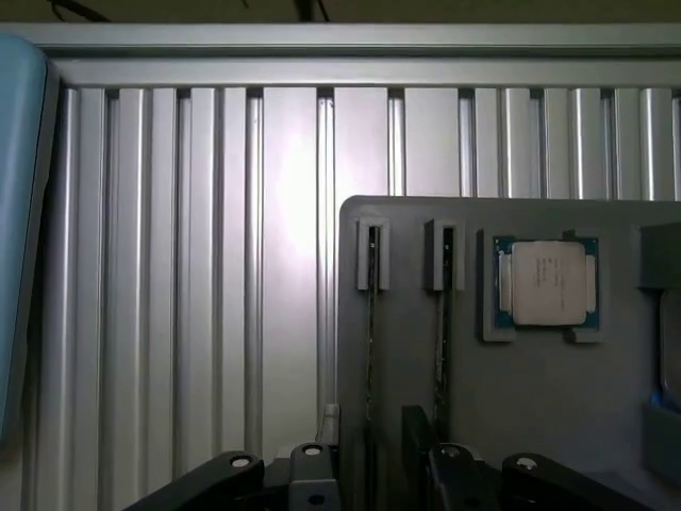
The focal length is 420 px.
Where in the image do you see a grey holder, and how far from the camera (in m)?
(532,416), 0.220 m

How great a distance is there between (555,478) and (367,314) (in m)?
0.136

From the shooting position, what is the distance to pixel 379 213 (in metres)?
0.224

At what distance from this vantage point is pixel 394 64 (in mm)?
238

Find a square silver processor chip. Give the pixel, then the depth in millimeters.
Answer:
(546, 282), 209 millimeters

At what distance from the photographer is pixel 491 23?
0.237 meters

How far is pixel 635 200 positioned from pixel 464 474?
0.211 m

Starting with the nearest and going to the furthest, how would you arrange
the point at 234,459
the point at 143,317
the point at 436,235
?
the point at 234,459, the point at 436,235, the point at 143,317

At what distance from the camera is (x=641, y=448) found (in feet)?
0.718

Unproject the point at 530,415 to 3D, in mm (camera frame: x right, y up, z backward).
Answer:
(101, -82, -220)

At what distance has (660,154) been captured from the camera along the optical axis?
0.770 ft

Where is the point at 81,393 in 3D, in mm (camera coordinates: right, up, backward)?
(-142, -73, -228)

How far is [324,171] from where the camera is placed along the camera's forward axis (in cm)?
23.6

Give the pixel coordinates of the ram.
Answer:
(369, 341)

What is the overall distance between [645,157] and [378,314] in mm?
177

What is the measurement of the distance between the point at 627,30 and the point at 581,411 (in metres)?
0.215

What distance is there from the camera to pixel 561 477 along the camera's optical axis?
92 mm

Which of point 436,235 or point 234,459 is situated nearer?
point 234,459

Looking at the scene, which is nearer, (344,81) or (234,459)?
(234,459)

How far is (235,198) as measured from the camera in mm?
234
